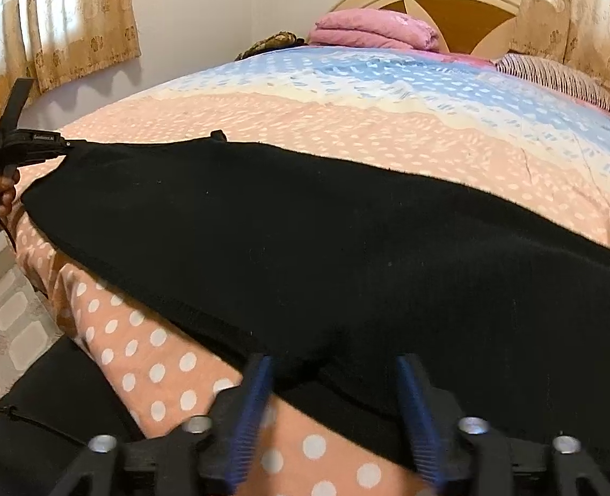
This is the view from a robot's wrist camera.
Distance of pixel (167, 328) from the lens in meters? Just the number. 0.165
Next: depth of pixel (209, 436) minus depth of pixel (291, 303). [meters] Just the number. -0.084
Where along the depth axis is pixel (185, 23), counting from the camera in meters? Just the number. 1.594
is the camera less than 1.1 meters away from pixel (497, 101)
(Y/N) Y
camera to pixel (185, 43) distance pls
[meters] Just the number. 1.669
